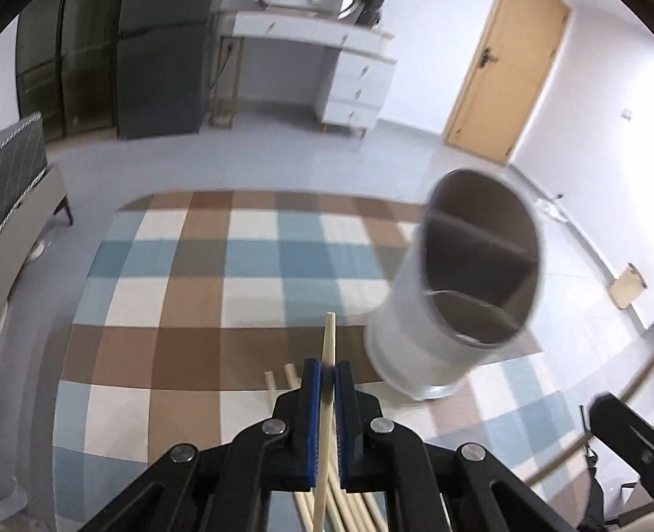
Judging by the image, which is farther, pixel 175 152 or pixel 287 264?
pixel 175 152

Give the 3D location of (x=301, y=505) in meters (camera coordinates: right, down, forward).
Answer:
(-0.020, 0.184, 0.172)

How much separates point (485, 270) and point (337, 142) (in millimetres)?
1581

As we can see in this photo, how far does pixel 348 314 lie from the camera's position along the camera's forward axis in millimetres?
323

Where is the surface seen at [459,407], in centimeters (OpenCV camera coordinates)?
(14.3, 14.7, 26.4)

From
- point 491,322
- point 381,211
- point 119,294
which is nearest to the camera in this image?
point 491,322

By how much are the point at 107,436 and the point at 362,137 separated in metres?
1.97

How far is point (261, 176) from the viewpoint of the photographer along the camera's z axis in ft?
3.87

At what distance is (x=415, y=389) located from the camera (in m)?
0.25

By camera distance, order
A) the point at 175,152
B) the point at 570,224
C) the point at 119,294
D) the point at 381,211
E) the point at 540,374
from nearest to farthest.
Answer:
the point at 119,294 < the point at 540,374 < the point at 381,211 < the point at 175,152 < the point at 570,224

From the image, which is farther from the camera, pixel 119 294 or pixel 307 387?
pixel 119 294

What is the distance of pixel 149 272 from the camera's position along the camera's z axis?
0.984 feet

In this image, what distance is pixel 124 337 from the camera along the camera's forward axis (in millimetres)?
238

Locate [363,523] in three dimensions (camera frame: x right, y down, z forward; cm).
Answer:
(3.1, 20.7, 16.8)

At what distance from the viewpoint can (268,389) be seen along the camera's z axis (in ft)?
0.79

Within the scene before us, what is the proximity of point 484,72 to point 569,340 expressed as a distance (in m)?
2.19

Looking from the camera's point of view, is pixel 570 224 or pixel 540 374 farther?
pixel 570 224

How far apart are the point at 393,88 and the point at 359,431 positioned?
2.39m

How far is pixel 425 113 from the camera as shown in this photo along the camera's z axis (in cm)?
212.5

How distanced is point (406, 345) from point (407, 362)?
0.02m

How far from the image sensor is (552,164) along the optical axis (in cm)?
206.5

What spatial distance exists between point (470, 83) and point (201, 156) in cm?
217.7

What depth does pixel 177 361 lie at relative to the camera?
238 mm
